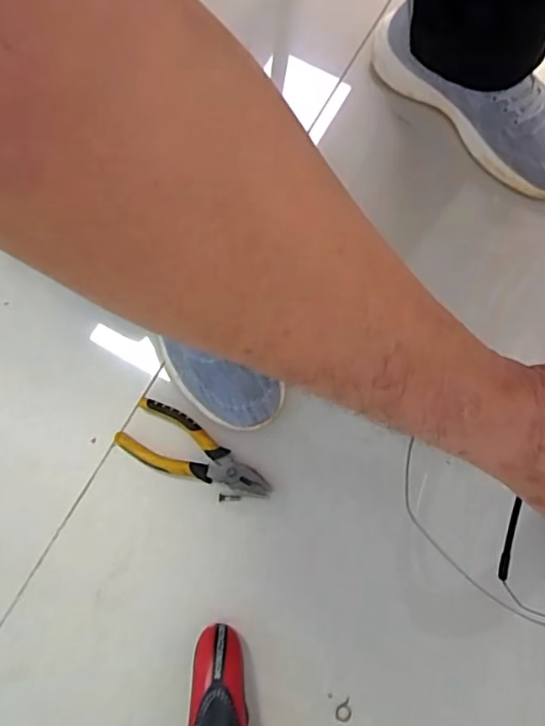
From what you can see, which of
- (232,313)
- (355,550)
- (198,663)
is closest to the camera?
(232,313)

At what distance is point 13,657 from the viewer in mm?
536

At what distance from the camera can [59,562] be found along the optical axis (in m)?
0.554

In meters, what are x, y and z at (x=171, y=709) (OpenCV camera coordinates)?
(-0.093, 0.320, 0.519)

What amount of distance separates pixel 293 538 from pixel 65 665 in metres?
0.247

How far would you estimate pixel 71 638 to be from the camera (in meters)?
0.541

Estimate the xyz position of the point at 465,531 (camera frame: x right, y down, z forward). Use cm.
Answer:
(19.0, 16.6, 55.3)

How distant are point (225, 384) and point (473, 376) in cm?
35.7

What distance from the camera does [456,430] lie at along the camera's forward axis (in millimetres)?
208

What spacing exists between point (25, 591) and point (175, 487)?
0.572ft

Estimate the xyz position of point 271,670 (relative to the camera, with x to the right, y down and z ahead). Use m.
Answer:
(-0.001, 0.286, 0.522)

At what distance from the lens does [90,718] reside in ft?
1.703

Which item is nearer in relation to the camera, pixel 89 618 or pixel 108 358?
pixel 89 618

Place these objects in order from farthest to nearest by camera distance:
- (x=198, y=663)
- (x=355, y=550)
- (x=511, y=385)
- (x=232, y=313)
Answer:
(x=355, y=550)
(x=198, y=663)
(x=511, y=385)
(x=232, y=313)

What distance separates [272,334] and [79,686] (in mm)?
507

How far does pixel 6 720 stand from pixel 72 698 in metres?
0.061

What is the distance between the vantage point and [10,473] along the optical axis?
0.576 metres

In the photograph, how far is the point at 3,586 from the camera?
55.0cm

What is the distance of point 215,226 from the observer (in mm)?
145

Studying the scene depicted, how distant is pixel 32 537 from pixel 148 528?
0.380 ft

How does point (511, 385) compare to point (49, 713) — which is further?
point (49, 713)

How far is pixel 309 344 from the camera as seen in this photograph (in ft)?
0.580

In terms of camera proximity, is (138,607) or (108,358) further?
(108,358)
